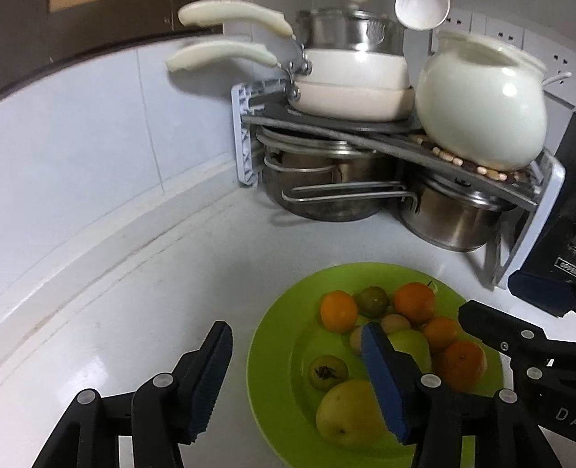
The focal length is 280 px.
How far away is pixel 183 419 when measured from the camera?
0.062 meters

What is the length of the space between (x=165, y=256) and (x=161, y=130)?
6.28 inches

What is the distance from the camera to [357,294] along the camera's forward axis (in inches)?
9.77

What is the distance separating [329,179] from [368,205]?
0.247 ft

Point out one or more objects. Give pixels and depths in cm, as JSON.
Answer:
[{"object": "lime-green plate", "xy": [273, 347], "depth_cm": 20.7}, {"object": "corner rack", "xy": [391, 130], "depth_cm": 27.6}, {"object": "yellow-green apple", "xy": [348, 413], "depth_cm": 13.5}, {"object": "white ceramic pot", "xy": [481, 98], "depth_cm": 17.7}]

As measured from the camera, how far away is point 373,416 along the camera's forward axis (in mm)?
134

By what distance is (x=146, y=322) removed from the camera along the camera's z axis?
242 mm

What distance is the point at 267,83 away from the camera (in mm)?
365

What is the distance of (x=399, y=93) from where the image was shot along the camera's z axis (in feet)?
0.899

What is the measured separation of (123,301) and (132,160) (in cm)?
16.6

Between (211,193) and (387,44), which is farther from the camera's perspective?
(211,193)

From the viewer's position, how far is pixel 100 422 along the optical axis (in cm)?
5.2

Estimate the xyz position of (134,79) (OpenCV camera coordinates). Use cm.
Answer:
(-17.5, -17.9, 24.7)

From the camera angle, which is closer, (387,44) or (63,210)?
(63,210)

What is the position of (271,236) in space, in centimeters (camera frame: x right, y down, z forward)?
(-2.0, 0.2, 34.7)

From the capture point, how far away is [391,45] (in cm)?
26.2

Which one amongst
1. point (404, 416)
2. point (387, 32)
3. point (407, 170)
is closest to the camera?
point (404, 416)

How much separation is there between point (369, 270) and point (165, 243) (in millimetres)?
253
